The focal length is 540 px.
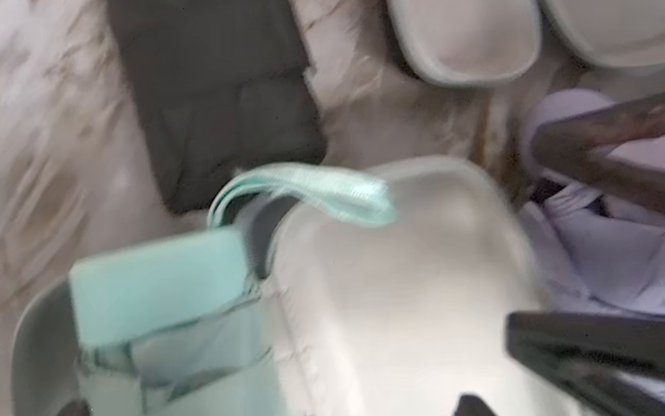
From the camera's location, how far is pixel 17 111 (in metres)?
0.193

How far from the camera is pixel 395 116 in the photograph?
238 mm

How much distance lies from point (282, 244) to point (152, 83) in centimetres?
7.8

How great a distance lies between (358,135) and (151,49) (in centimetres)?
9.4

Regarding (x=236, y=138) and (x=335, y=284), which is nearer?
(x=236, y=138)

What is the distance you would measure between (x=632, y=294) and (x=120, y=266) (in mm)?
176

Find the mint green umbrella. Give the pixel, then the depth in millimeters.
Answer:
[183, 370], 161 millimeters

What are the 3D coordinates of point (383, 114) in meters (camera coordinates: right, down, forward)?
(0.021, -0.039, 0.237)

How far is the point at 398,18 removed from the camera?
0.659ft

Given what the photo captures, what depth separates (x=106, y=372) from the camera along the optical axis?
15.8 cm

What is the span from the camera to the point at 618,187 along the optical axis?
0.180m

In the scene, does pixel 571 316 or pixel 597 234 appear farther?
pixel 597 234

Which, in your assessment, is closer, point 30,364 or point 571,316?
point 571,316

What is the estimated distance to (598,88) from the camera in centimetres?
26.9

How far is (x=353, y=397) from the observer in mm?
223

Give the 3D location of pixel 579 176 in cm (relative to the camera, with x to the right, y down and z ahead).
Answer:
(7.7, -1.1, 18.1)

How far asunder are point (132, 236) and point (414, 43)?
12.6 cm

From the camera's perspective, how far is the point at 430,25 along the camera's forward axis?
24.6 centimetres
